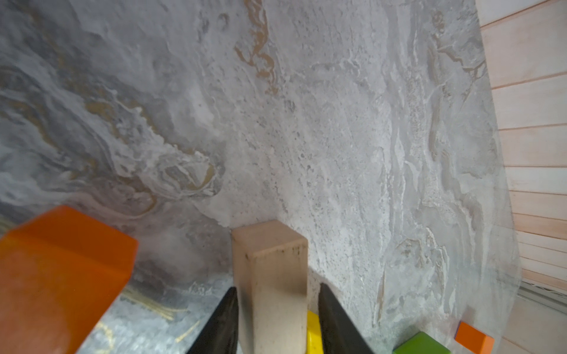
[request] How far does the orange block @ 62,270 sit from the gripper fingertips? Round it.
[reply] 3in.
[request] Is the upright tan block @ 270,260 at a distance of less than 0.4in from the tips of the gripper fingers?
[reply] Nope.
